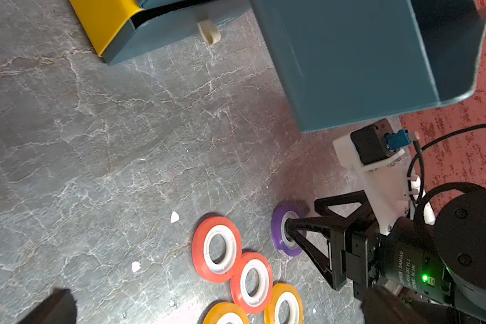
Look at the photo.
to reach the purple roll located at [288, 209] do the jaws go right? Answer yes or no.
yes
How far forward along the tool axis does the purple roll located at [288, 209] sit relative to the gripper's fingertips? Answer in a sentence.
Counting only the direction the gripper points, the purple roll located at [288, 209] is ahead of the jaw tips by 21.8 centimetres.
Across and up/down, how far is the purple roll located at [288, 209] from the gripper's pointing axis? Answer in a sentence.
The in-plane displacement from the gripper axis to the purple roll located at [288, 209] amounts to 8.4 centimetres right and 15.0 centimetres down.
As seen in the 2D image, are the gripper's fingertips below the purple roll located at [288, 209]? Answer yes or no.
Yes.
